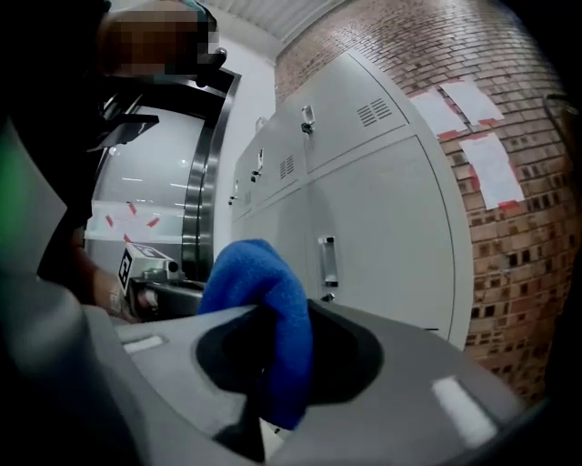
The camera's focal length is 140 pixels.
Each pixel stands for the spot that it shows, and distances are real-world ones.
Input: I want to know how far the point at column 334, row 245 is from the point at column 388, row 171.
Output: ~18 centimeters
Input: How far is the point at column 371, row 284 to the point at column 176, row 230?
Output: ~104 centimeters
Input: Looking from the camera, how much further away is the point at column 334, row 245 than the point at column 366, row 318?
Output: ~22 centimeters
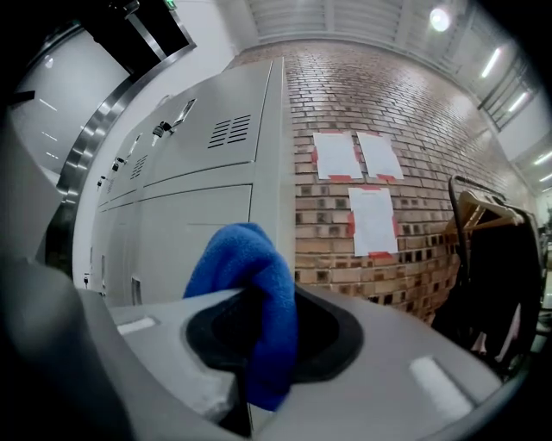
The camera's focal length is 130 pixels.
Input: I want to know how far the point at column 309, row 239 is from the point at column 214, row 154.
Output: ~46 centimeters
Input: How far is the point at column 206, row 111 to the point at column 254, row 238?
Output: ~30 centimeters
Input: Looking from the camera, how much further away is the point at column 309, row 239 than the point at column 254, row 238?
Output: ~43 centimeters
